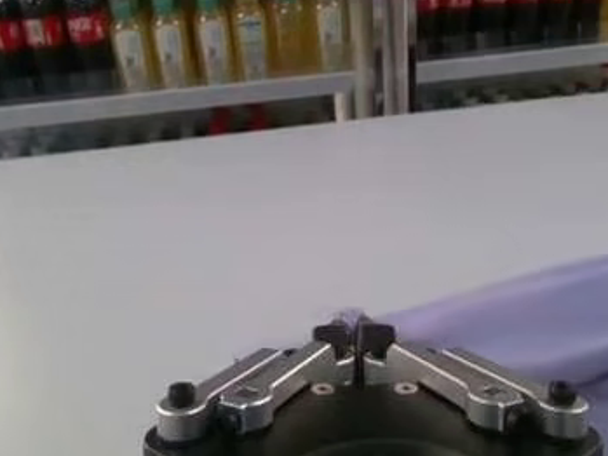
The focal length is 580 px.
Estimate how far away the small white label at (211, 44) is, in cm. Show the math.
Real span ≈ 11.0 cm
Edges: (208, 22), (219, 84)
Span in pixels = sqrt((219 - 208)^2 + (84 - 22)^2) = 63 px
Depth = focal length * real span / span in pixels = 580 * 11.0 / 63 = 101.3 cm
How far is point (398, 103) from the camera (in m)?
1.024
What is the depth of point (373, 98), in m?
1.050
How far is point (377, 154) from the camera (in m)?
0.491
